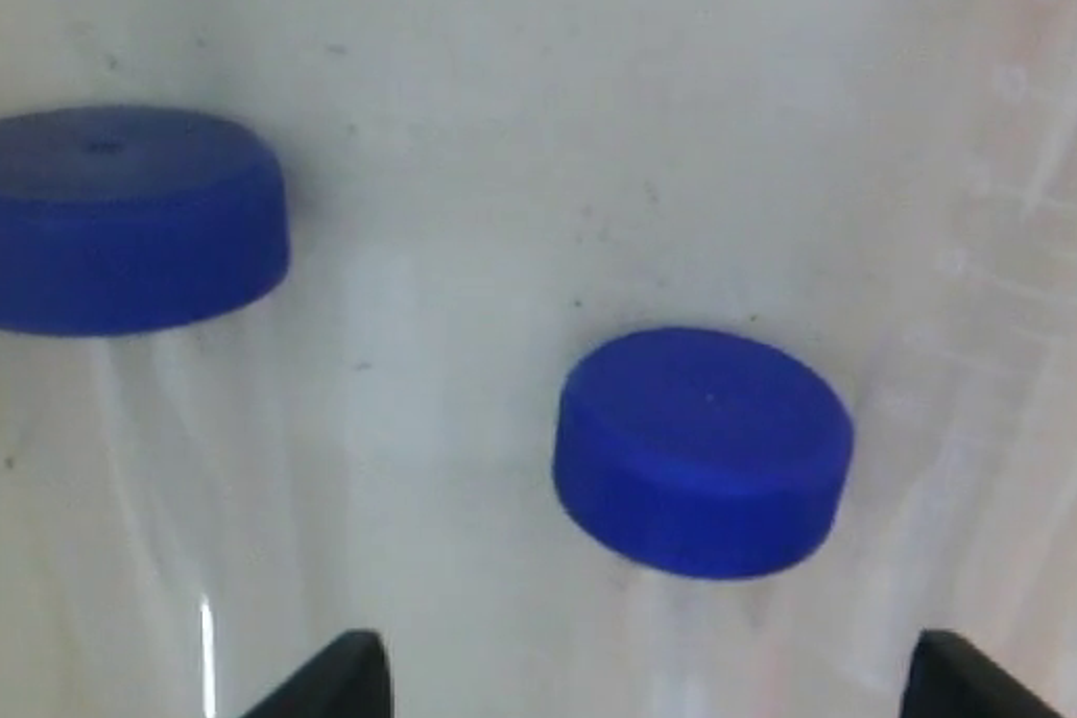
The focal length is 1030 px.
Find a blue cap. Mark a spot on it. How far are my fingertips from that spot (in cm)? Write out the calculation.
Where the fingertips would meet: pixel (654, 707), depth ≈ 12.0 cm
Blue cap: pixel (700, 441), depth ≈ 11.2 cm
Forward = object depth - fingertip depth = 11.2 - 12.0 = -0.8 cm
Right of the fingertips ≈ 0.5 cm
Down from the fingertips ≈ -3.1 cm
Distance = √(forward² + right² + down²) = √((-0.8)² + 0.5² + (-3.1)²) = 3.2 cm
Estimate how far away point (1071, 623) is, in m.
0.151
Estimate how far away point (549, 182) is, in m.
0.121
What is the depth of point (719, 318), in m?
0.130
